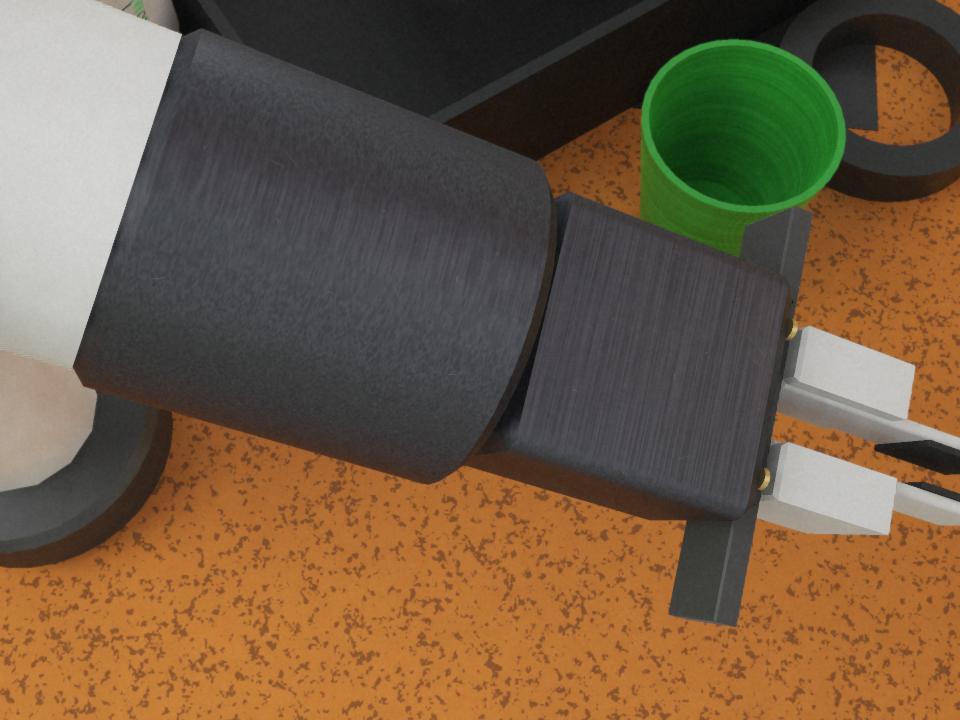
Which object has the greater depth, pixel column 669, row 265 or the cup at column 735, row 140?
cup at column 735, row 140
How far is pixel column 368, row 75 to the cup at column 735, row 140 in centimetres? A rough figure will do.
18
Determine the distance from pixel column 374, row 428 to pixel column 665, row 124. (in centimetres) A rough figure will do.
33
So how far away from us is pixel column 368, row 75 in this picture in centimetres? A rough figure will do.
58
